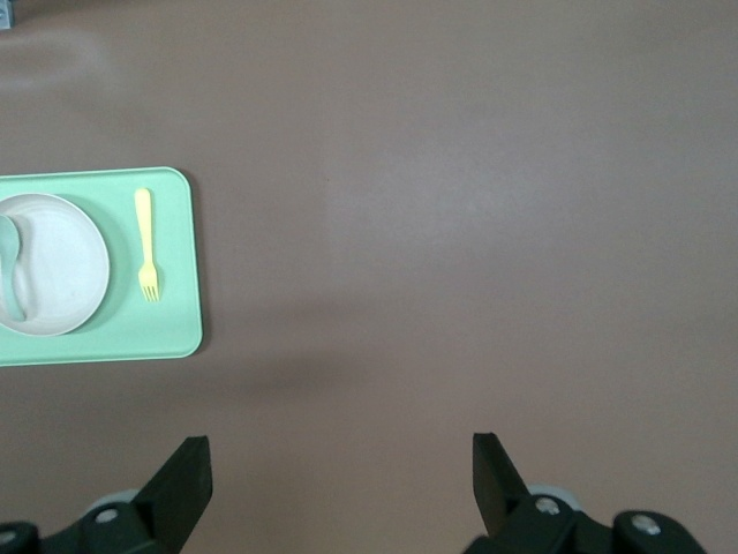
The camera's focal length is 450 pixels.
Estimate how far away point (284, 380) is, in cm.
64.1
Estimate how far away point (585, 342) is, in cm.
62.7
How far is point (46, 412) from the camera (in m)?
0.652
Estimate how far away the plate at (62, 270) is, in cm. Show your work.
Actual span ~ 19.7 cm
Opposite edges: (54, 195), (54, 335)
Apparent span = 335 - 195 = 140 px
Depth = focal length * actual span / apparent span = 450 * 19.7 / 140 = 63.3 cm
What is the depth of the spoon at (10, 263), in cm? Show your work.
Actual span ~ 14.6 cm
Opposite edges: (8, 217), (14, 320)
Apparent span = sqrt((14 - 8)**2 + (320 - 217)**2) = 103 px
Depth = focal length * actual span / apparent span = 450 * 14.6 / 103 = 63.8 cm
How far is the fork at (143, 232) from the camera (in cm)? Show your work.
Actual span ~ 15.8 cm
Opposite edges: (140, 188), (150, 301)
Apparent span = sqrt((150 - 140)**2 + (301 - 188)**2) = 113 px
Depth = focal length * actual span / apparent span = 450 * 15.8 / 113 = 62.9 cm
